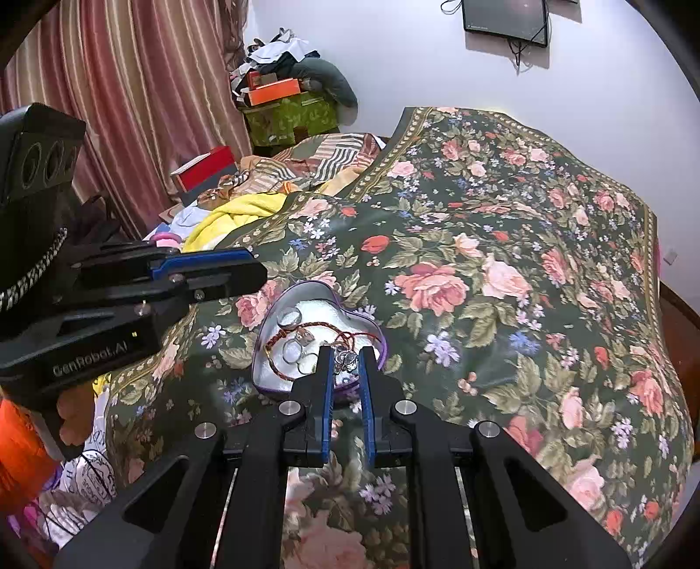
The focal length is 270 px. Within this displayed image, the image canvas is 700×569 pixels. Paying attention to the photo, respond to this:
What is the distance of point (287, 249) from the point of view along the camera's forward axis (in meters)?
0.306

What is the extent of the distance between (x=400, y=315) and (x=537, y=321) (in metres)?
0.125

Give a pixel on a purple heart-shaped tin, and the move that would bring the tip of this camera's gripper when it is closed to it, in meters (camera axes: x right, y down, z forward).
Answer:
(267, 346), offset (-0.059, 0.008, 0.075)

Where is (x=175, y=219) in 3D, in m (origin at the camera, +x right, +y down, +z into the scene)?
(-0.537, -0.225, 0.739)

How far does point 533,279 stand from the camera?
0.228 m

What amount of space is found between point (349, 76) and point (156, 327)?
5.836ft

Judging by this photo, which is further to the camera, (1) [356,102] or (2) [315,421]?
(1) [356,102]

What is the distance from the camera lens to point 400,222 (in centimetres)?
30.1

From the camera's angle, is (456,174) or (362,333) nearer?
(362,333)

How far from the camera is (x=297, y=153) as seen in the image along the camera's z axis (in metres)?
1.008

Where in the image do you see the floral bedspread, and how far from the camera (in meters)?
(481,263), 0.236 meters

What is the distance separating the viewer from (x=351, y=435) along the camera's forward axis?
174 mm

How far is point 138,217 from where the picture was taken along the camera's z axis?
126.3 cm

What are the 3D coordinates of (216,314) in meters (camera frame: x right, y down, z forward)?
(-0.132, 0.026, 0.264)

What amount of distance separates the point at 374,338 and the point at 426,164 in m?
0.435

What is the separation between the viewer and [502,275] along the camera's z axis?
22.1 cm

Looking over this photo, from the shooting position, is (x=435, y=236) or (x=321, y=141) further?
(x=321, y=141)

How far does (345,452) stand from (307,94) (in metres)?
1.666

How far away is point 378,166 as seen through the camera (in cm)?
52.2
